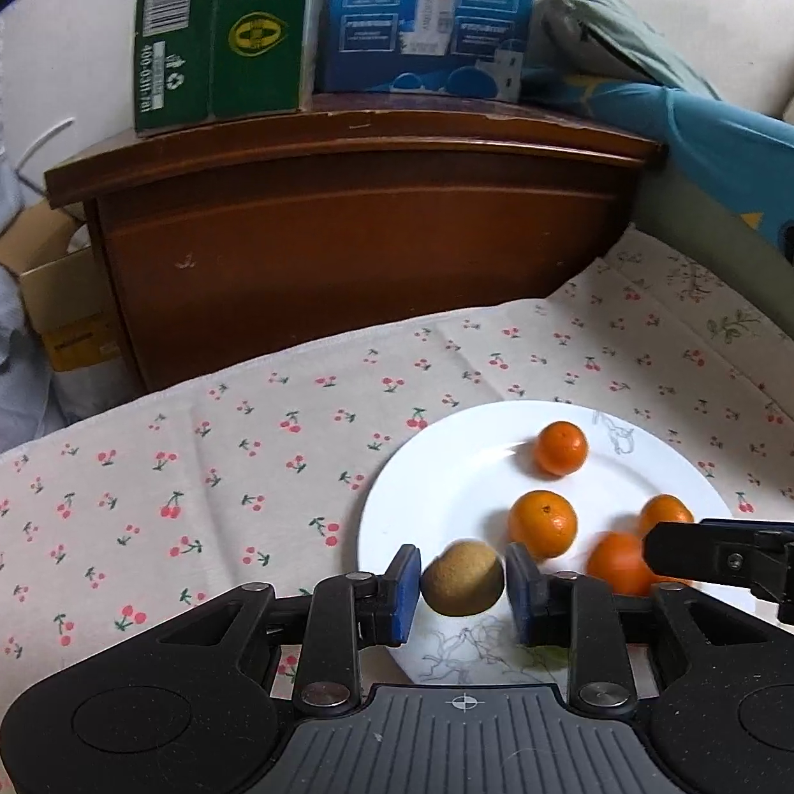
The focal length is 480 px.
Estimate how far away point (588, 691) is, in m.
0.061
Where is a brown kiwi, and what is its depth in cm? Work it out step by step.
Position in the image: (463, 583)
Endpoints: (434, 610), (495, 552)
Size in the image = √((495 − 434)² + (610 − 552)²) = 84 px
True size ≈ 2.6 cm
Depth = focal length × true size / size in the image = 480 × 2.6 / 84 = 14.9 cm
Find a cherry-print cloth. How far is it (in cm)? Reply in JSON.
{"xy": [98, 530], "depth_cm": 19.9}
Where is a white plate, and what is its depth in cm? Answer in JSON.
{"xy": [452, 485], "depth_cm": 25.0}
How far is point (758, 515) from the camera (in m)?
0.267
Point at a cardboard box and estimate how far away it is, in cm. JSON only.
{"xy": [449, 47], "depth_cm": 39.9}
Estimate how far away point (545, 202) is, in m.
0.360
